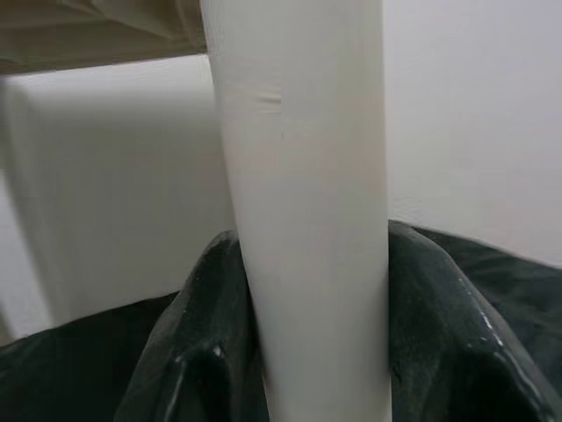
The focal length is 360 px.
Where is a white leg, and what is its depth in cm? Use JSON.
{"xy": [297, 63], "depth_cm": 5.8}
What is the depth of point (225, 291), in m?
0.069
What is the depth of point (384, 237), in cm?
7.1
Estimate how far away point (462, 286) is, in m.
0.063
